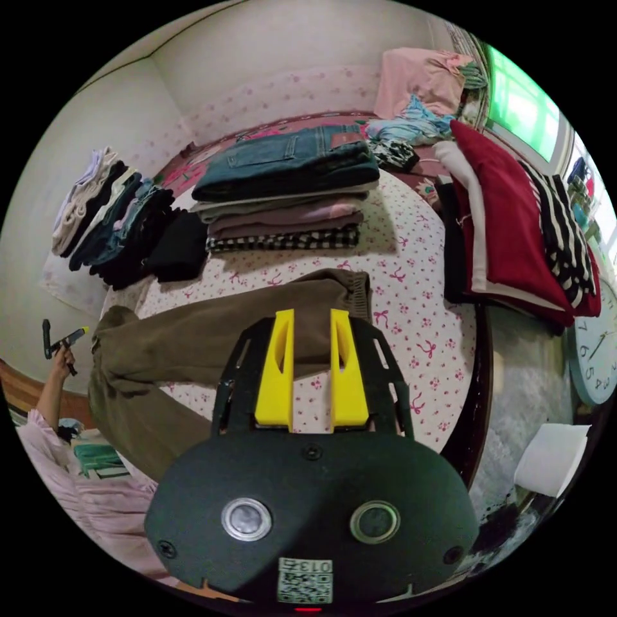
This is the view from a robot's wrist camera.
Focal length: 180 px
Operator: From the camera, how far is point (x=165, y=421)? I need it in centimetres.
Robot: 25 cm
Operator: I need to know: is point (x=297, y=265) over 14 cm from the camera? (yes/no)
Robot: yes
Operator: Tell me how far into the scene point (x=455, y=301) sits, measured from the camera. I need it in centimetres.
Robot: 24 cm
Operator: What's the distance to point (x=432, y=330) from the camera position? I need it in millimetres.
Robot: 249 mm
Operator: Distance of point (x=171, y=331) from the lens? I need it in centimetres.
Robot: 31 cm
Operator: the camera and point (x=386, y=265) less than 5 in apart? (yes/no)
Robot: no
